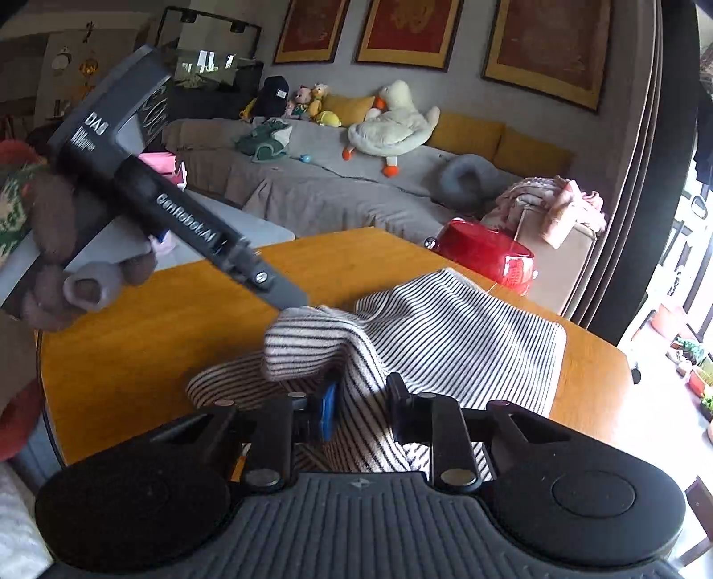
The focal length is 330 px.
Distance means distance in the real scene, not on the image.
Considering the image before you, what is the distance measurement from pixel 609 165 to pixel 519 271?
83.1 cm

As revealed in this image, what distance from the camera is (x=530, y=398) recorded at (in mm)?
230

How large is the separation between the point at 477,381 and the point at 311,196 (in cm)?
126.5

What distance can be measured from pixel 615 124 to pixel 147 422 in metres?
2.062

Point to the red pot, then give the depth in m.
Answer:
[486, 254], 0.684 m

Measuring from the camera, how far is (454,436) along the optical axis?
0.237 feet

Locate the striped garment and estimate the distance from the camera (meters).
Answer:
(446,339), 0.276 meters

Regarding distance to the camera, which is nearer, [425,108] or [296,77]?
[425,108]

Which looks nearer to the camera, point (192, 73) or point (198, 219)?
point (198, 219)

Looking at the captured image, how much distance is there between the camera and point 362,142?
1.758 metres

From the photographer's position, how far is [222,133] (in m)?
2.068

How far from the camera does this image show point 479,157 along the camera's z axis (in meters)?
1.445

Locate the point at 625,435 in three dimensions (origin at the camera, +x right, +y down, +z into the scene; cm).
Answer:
(28.7, 14.5, 25.2)

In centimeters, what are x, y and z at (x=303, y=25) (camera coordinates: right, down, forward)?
(-48.2, -232.4, 204.7)

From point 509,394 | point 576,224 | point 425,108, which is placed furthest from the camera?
point 425,108

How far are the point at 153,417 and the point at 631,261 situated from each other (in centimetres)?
160.6

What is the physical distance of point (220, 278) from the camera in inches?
14.02

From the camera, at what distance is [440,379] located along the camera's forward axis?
0.751 ft

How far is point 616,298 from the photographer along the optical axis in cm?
116.7
